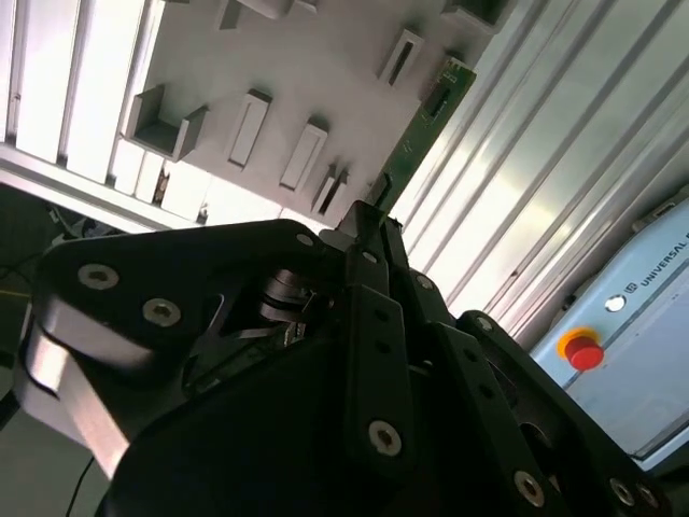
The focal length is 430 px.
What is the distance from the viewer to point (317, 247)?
0.12m

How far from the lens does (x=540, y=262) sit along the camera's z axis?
387mm

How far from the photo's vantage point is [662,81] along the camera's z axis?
310 millimetres

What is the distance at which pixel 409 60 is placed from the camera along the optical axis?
10.99 inches

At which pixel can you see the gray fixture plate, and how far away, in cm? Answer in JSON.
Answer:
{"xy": [313, 65], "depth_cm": 30.0}

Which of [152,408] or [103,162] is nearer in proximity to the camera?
[152,408]

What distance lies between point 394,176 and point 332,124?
168 mm

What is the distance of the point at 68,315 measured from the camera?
66 mm

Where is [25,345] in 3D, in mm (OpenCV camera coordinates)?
(-57, 16, 75)

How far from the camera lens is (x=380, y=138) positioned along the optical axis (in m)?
0.33

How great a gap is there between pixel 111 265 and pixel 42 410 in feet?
0.10

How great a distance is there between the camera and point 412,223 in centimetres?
37.1

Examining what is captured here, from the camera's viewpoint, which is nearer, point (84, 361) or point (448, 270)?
point (84, 361)

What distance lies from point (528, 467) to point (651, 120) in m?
0.36

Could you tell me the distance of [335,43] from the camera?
0.961 ft

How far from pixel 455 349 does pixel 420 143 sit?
0.10 m

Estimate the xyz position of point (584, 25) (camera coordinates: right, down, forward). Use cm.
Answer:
(16.7, -16.0, 29.2)
